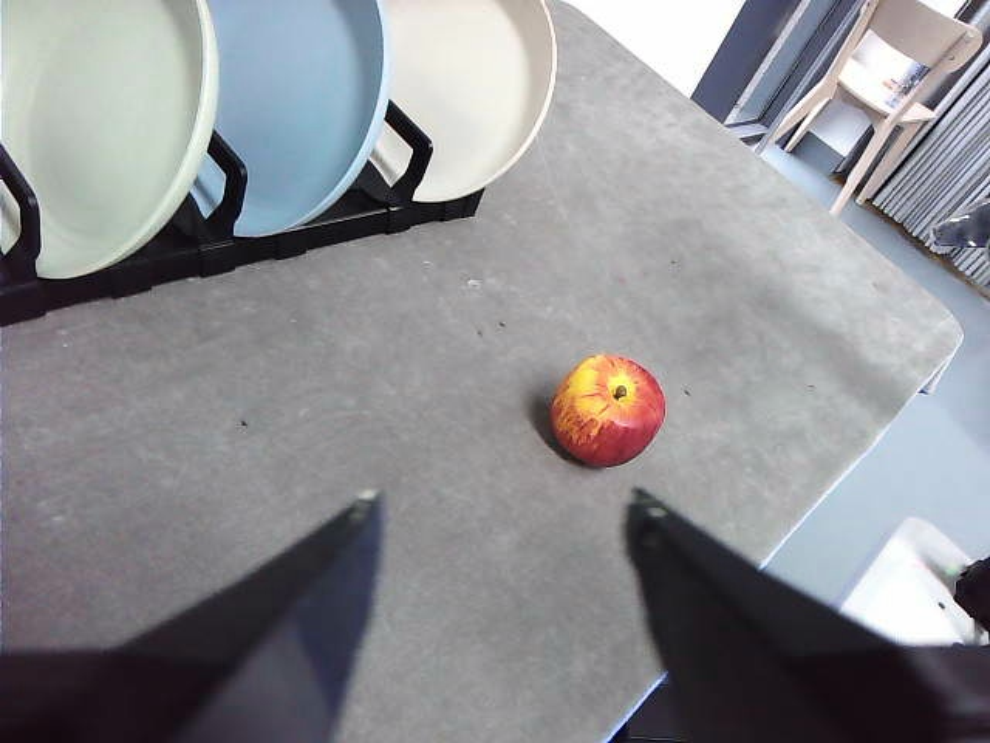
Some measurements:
<question>the apple at (x=610, y=406), width
[centimeters] Return JSON.</question>
<answer>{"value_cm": 7.4}</answer>
<question>Estimate how far from the lens the apple at (x=610, y=406) is. [centimeters] Return JSON.</question>
<answer>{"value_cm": 44.3}</answer>
<question>what depth is the rack at (x=194, y=246) at
[centimeters] Return JSON.</question>
<answer>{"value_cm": 45.7}</answer>
<question>How far is the apple at (x=610, y=406) away from the rack at (x=194, y=246)? [centimeters] Return JSON.</question>
<answer>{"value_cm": 28.7}</answer>
